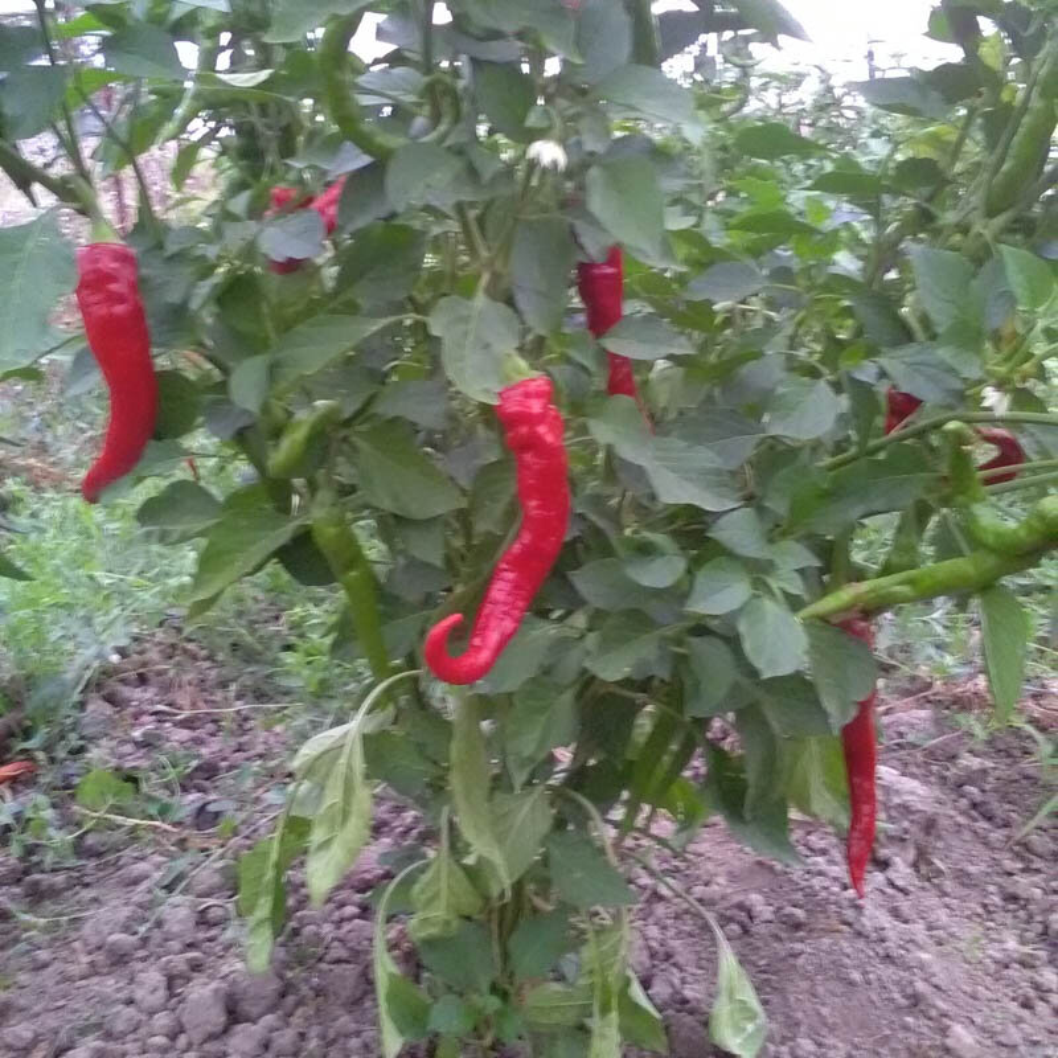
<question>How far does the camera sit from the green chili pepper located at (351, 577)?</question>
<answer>0.959 meters</answer>
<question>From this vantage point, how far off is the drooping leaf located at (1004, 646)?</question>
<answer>0.938 meters</answer>
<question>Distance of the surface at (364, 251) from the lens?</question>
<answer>0.912 meters</answer>
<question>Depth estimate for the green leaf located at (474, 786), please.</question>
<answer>0.992 meters</answer>
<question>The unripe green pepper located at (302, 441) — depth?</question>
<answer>0.895 meters</answer>
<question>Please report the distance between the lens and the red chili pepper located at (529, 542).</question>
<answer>0.899 meters</answer>
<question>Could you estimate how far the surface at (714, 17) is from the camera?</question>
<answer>0.954 meters</answer>
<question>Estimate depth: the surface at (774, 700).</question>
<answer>0.973 meters</answer>
